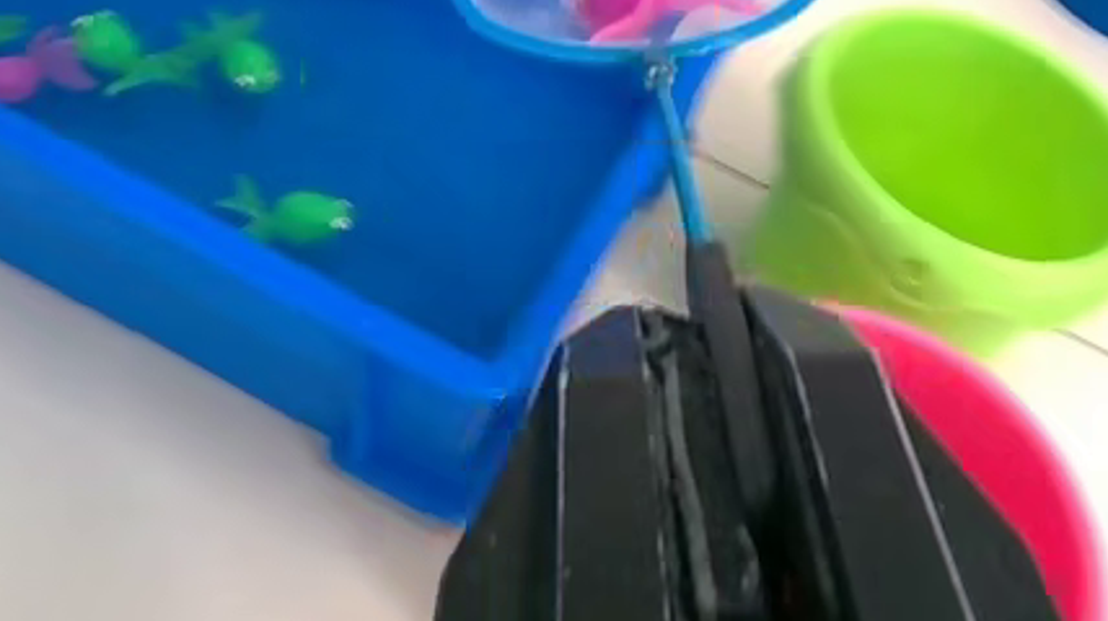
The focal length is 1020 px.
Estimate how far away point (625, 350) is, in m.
0.078
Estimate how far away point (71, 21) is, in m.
0.332
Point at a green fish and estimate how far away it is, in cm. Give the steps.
Pixel: (306, 218)
Endpoints: (222, 202), (343, 229)
Apparent span = sqrt((343 - 222)^2 + (229 - 202)^2) = 124 px
Physical span: about 3.7 cm
Distance from the camera = focal length * physical span / apparent span = 1020 * 3.7 / 124 = 30.4 cm
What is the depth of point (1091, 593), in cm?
23.7
